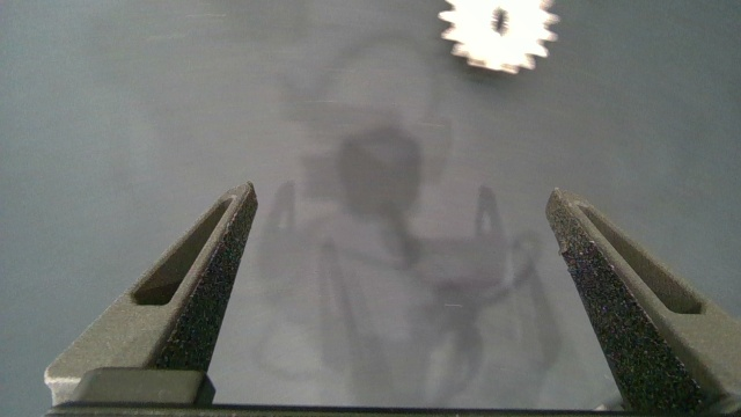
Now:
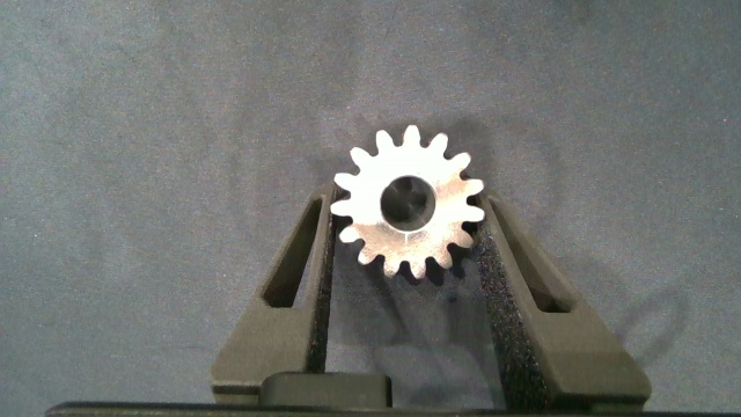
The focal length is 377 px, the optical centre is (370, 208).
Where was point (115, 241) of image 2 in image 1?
[281, 31]
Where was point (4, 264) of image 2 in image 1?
[194, 32]
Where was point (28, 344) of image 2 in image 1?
[198, 96]
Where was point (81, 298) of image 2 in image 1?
[245, 68]
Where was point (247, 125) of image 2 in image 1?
out of view
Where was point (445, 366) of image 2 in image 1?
[486, 165]
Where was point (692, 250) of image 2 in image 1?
[652, 116]
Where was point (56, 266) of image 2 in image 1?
[232, 41]
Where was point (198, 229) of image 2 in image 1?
[343, 35]
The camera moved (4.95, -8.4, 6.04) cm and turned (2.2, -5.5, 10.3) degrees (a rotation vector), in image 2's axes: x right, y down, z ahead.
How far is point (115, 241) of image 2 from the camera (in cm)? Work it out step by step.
Same point in image 1: (281, 31)
Lens distortion: small
With the camera's turn undone = (281, 31) rotated by (-2.2, 5.5, -10.3) degrees = (292, 67)
Parallax in x = 292 - 115 = 177 px
Pixels from centre = 292 - 370 = -78 px
Depth = (focal length · move right - pixels from centre · move ahead) / parallax = (377 · 4.95 - (-78) · 6.04) / 177 = (1866.15 - (-471.12)) / 177 = 2337.27 / 177 = 13.2 cm
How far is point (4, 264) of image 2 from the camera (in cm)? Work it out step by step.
Same point in image 1: (194, 32)
Lens distortion: small
With the camera's turn undone = (194, 32) rotated by (-2.2, 5.5, -10.3) degrees = (213, 85)
Parallax in x = 213 - 4 = 209 px
Pixels from centre = 213 - 370 = -157 px
Depth = (focal length · move right - pixels from centre · move ahead) / parallax = (377 · 4.95 - (-157) · 6.04) / 209 = (1866.15 - (-948.28)) / 209 = 2814.43 / 209 = 13.5 cm
